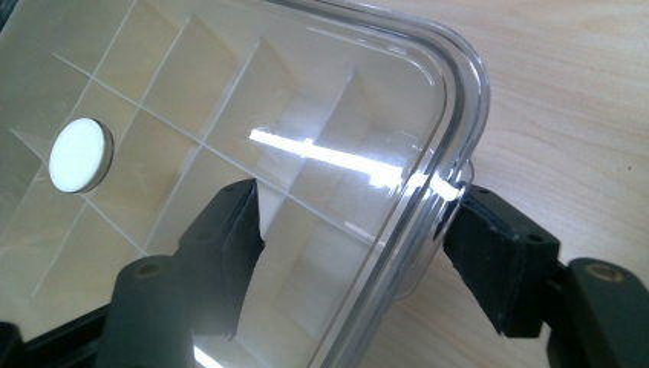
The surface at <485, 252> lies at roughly 7.9 centimetres from the camera.
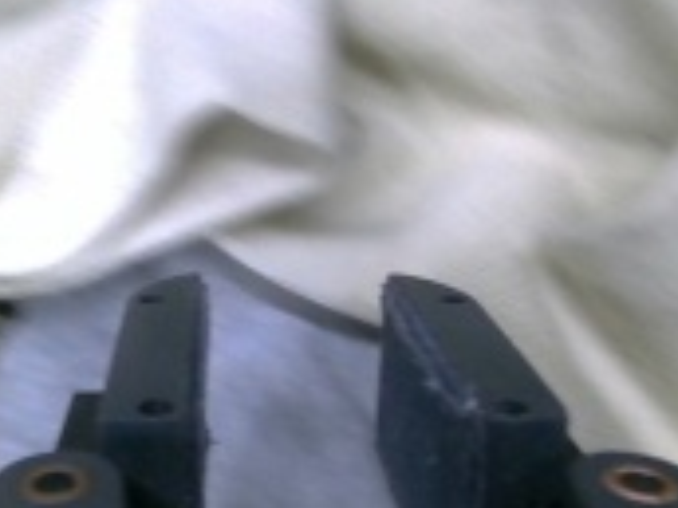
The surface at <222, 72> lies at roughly 11.0 centimetres from the camera.
